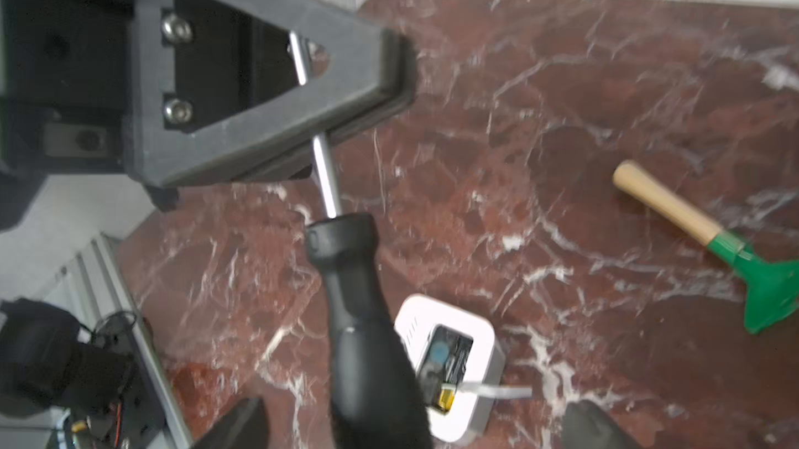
1. If the battery at <451, 365> is tapped gently on its right side as the camera sees it, so it shifts a bit, are the green rake at <755, 281> and the battery at <451, 365> further apart or closer together afterwards?
further apart
2. Suppose the green rake at <755, 281> gets bumped leftward in the photo. Does that move it toward the centre?
yes
3. Pulled directly away from the camera, would the black-handled screwdriver at <352, 303> lead the way ahead of the battery at <451, 365>?
no
